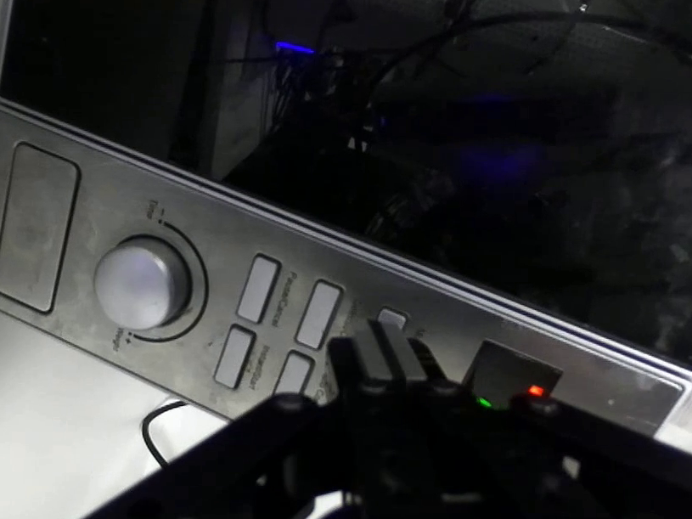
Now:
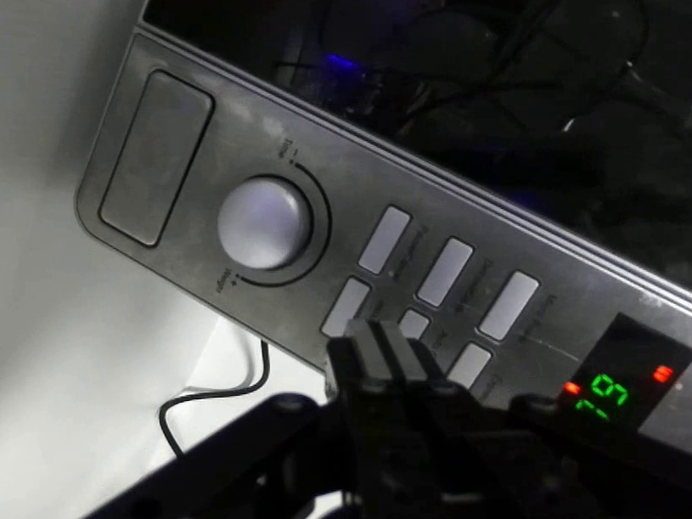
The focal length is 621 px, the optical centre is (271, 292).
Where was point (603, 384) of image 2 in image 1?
hidden
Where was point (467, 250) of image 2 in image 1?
[335, 292]
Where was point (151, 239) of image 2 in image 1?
[45, 305]
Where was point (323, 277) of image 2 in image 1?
[208, 329]
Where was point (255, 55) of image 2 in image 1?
[109, 121]
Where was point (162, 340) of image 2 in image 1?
hidden
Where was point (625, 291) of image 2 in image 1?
[486, 319]
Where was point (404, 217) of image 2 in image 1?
[273, 266]
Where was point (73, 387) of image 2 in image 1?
[32, 428]
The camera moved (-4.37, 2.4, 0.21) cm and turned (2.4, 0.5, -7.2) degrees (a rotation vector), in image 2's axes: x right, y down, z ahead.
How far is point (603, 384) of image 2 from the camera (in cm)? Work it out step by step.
Match in image 1: hidden, so can't triangulate
Depth: about 19.0 cm
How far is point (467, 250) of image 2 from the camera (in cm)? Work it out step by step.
Match in image 1: (335, 292)
Lens distortion: small
Corrected for the turn = (335, 292) rotated by (-2.4, -0.5, 7.2) degrees = (327, 326)
Disparity in x = 327 - 467 = -140 px
Pixels from centre = 327 - 271 = 56 px
Depth = (focal length * move right - pixels from centre * move ahead) / disparity = (621 * (-4.37) - 56 * 0.21) / (-140) = (-2713.77 - 11.76) / (-140) = -2725.53 / (-140) = 19.5 cm
